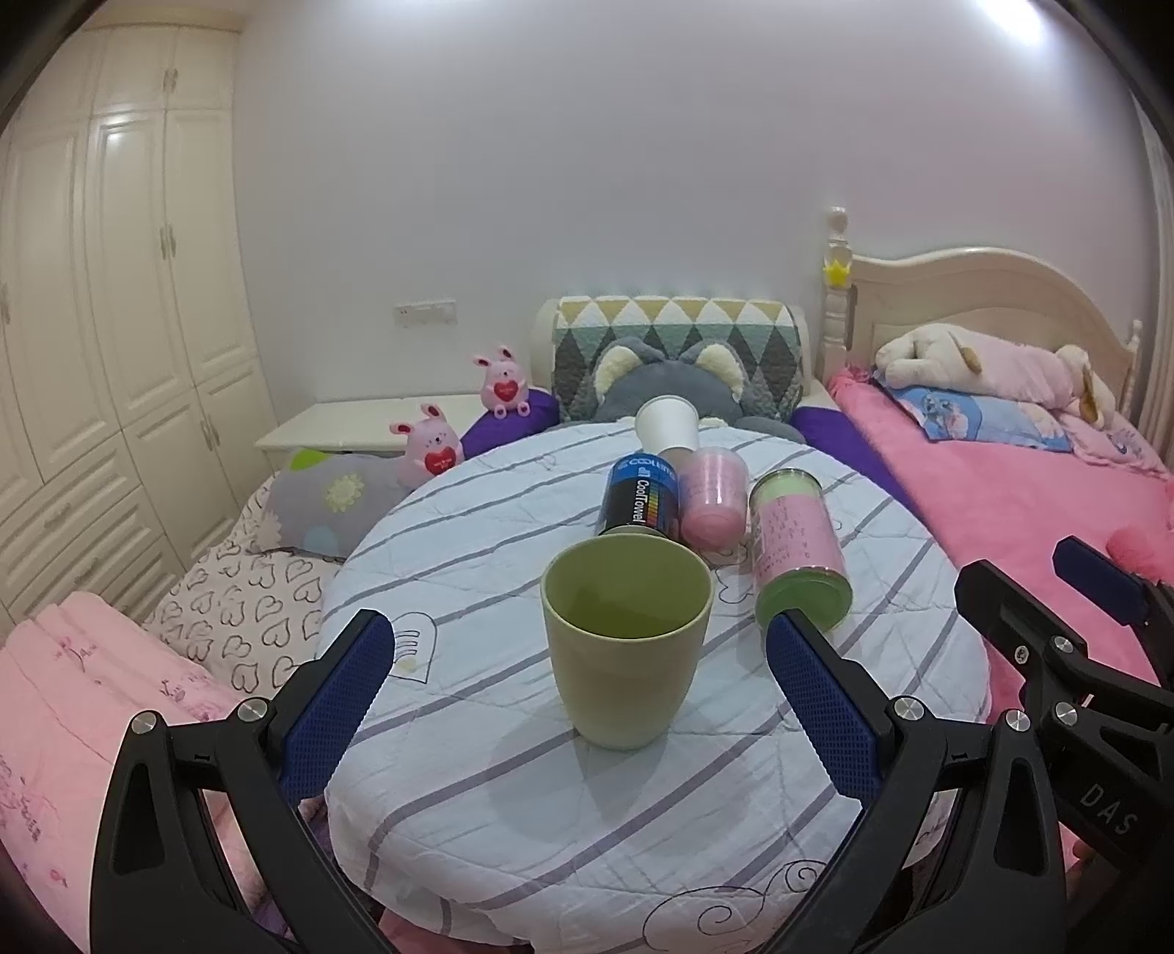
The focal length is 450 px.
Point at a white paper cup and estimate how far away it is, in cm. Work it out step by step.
Location: (665, 423)
Edges: (635, 425), (698, 425)
Span in the image = 698 - 635 = 63 px
True span: about 6.7 cm
Depth = focal length * true span / span in the image = 450 * 6.7 / 63 = 47.9 cm
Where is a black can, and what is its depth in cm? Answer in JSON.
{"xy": [636, 493], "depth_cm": 33.0}
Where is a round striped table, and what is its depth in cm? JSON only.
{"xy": [513, 807], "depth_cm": 18.3}
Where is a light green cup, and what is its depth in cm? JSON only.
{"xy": [626, 646], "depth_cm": 16.3}
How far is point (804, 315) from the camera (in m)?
1.115
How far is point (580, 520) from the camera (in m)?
0.403
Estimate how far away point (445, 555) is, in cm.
36.9
